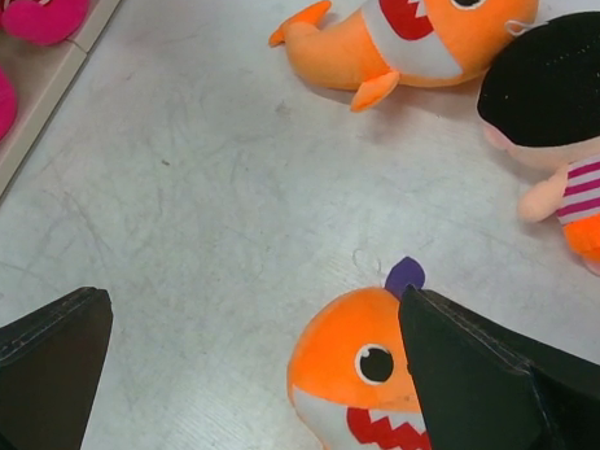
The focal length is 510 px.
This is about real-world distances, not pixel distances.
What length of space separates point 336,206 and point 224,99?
0.167m

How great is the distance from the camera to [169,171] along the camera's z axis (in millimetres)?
504

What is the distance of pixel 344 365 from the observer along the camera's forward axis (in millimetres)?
318

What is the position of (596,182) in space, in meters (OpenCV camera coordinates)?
(0.189, -0.027, 0.342)

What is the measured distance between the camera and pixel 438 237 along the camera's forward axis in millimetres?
418

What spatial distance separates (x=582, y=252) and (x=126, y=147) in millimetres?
423

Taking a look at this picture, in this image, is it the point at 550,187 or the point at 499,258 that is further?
the point at 499,258

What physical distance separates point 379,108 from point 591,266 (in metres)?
0.209

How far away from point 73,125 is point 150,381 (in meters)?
0.303

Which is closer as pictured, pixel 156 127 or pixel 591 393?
pixel 591 393

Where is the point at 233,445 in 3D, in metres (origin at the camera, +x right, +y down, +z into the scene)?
(-0.054, 0.181, 0.413)

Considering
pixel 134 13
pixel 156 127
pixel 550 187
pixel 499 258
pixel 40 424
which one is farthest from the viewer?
pixel 134 13

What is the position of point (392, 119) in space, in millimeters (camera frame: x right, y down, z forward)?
(80, -92, 458)

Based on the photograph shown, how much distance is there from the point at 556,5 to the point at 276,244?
31.1 centimetres

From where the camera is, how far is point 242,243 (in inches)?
18.18

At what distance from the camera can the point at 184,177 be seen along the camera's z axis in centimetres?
49.8

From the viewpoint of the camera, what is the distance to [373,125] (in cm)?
46.1

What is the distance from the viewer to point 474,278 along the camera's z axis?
0.403 metres

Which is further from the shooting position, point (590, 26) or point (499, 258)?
point (499, 258)

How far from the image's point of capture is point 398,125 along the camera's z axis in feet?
1.491

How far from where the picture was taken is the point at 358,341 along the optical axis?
0.322m

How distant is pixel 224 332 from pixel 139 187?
0.582 ft

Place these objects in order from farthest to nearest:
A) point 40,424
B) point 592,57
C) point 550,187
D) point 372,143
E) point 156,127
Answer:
point 156,127, point 372,143, point 550,187, point 592,57, point 40,424
